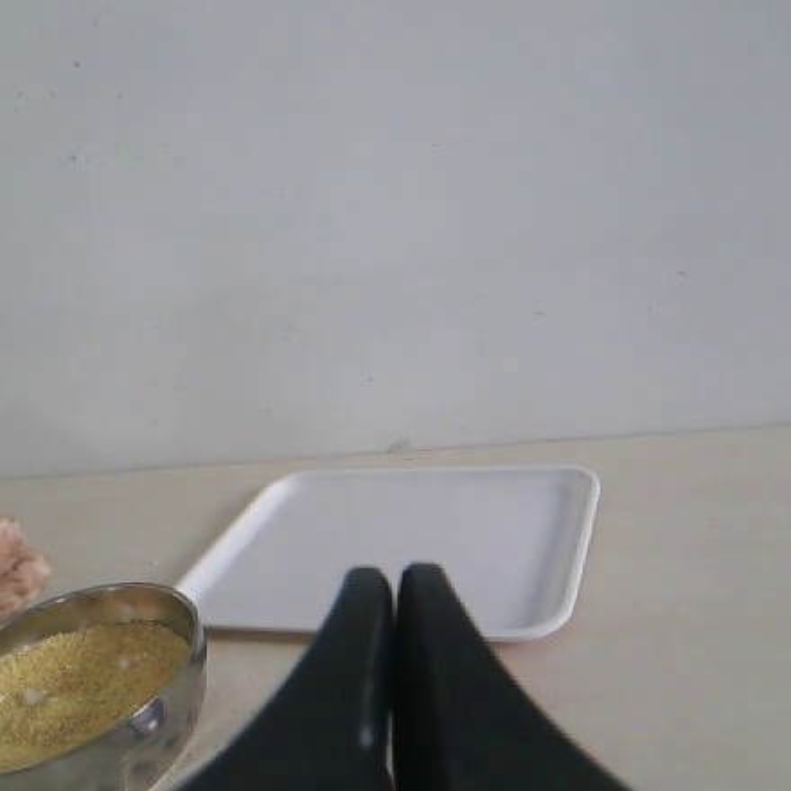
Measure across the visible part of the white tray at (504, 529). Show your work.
Actual size ≈ 25.8 cm
Opposite edges: (199, 560), (584, 552)
Apparent size = √((584 - 199)² + (560 - 552)²) = 385 px
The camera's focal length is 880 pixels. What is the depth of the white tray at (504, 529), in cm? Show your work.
Depth = focal length × actual size / apparent size = 880 × 25.8 / 385 = 59.0 cm
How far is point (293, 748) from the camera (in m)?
0.074
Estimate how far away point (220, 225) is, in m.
0.675
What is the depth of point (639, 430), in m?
0.684
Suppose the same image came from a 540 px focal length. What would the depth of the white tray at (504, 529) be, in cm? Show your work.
Depth = focal length × actual size / apparent size = 540 × 25.8 / 385 = 36.2 cm
